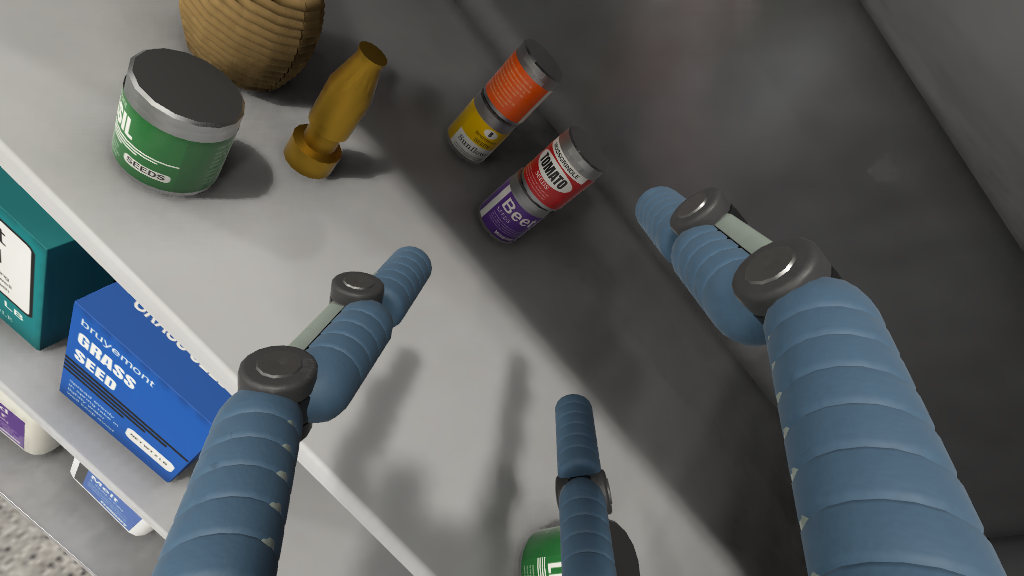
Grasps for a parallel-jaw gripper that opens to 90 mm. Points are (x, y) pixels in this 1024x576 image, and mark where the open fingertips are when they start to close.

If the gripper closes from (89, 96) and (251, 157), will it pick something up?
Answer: Yes

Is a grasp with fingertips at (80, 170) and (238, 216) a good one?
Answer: No

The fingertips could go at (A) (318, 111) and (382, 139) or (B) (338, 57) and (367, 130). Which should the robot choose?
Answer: B

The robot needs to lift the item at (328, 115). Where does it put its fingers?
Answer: [[309, 65], [383, 118]]

